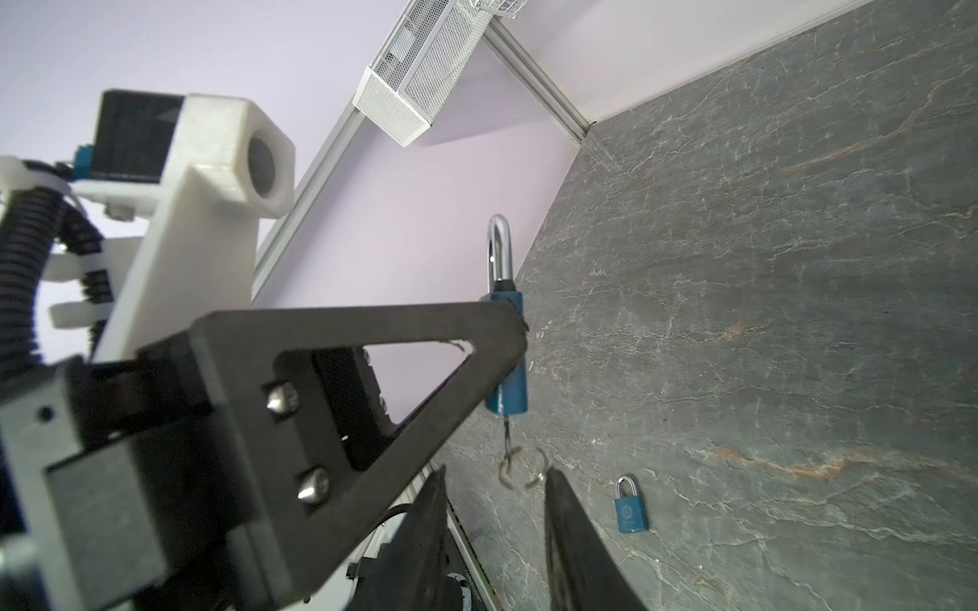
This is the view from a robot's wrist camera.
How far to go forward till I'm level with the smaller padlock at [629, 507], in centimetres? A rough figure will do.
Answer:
13 cm
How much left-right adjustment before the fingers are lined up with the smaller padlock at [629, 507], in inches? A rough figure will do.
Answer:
5 in to the right
